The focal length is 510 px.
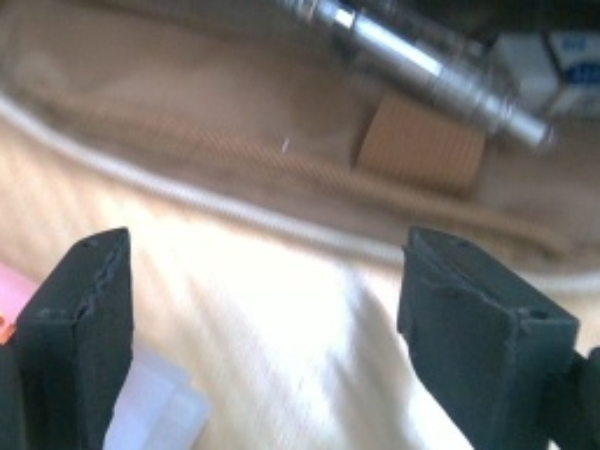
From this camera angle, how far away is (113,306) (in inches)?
3.06

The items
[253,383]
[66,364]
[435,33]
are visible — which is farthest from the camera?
[435,33]

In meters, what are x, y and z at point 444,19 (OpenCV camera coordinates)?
(0.039, -0.057, 0.148)

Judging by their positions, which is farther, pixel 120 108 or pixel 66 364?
pixel 120 108

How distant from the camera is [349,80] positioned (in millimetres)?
140

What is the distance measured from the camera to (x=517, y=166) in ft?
0.435

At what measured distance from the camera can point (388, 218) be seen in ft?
0.416

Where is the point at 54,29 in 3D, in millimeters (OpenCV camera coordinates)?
(-71, -57, 139)

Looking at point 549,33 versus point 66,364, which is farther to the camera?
point 549,33

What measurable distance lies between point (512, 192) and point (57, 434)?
0.112 metres

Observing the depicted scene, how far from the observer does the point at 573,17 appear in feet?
0.493

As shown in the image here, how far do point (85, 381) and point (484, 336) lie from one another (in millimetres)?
56

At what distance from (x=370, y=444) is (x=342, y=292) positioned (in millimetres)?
34

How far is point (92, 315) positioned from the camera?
6.8 centimetres

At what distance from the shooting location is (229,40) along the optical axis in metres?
0.143

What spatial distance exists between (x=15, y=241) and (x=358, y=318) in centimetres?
8.8

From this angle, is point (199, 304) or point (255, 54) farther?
point (255, 54)

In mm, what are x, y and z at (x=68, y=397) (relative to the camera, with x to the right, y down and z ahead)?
(-31, 23, 64)

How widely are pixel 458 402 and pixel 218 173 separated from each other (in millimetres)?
75

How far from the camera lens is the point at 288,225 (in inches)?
5.08

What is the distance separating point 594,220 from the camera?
0.130 metres

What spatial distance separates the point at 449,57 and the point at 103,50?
9.2cm

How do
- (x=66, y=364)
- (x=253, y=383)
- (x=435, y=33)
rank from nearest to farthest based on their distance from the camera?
(x=66, y=364)
(x=253, y=383)
(x=435, y=33)
